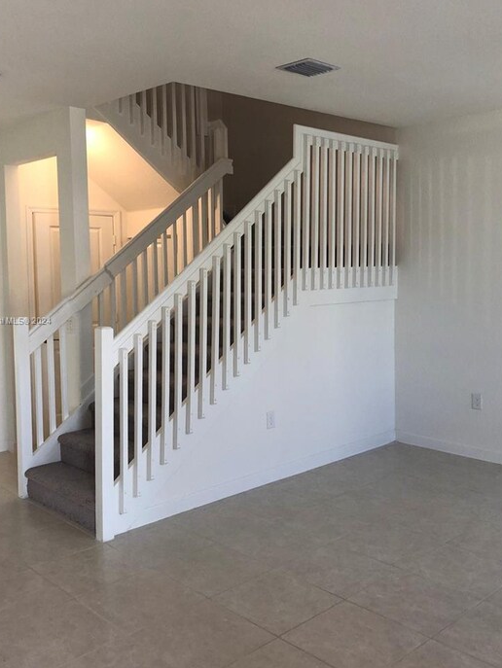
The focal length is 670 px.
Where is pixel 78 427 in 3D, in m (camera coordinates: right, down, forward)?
(-1.17, 0.63, 4.54)

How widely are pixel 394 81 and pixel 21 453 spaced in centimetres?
324

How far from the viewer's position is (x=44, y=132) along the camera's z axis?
4679 mm

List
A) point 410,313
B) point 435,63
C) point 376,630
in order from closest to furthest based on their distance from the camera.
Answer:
point 376,630, point 435,63, point 410,313

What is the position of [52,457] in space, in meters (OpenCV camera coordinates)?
(-1.31, 0.81, 4.40)

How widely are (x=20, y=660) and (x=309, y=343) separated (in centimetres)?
284

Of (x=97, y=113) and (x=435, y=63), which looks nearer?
(x=435, y=63)

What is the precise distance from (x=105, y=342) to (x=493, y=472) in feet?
9.53

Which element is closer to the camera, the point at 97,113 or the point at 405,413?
the point at 97,113

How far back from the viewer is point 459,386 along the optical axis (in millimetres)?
5133

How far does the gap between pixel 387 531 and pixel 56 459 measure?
2166 millimetres

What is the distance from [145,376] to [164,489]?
973mm

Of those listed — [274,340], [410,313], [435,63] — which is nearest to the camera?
[435,63]

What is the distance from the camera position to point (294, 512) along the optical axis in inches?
157

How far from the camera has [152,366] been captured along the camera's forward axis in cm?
376

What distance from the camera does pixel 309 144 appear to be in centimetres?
466

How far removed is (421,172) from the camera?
5.26m

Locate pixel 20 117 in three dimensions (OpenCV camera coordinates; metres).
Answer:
(-1.63, -1.54, 4.69)

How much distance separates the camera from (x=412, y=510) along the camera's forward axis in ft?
13.2

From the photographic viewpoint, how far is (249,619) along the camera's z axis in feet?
9.17

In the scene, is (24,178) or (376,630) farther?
(24,178)

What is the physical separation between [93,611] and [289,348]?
7.43 ft

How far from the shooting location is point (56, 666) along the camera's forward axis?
8.11 feet
